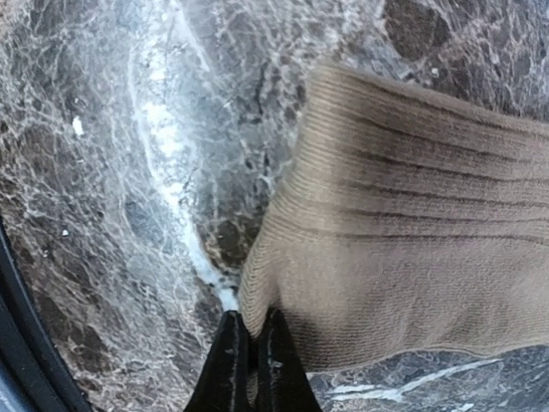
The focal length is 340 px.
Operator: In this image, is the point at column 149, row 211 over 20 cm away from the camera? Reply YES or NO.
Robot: NO
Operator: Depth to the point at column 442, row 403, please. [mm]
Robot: The point at column 442, row 403 appears at a camera distance of 119 mm.
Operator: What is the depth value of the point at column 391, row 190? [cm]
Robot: The camera is separated from the point at column 391, row 190 by 7.9 cm.
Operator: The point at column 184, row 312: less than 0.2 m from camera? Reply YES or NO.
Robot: YES
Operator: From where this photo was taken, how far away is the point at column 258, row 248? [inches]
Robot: The point at column 258, row 248 sits 3.2 in from the camera.
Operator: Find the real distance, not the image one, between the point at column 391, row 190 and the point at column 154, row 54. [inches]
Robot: As the crow flies, the point at column 391, row 190 to the point at column 154, row 54 is 2.6 in.
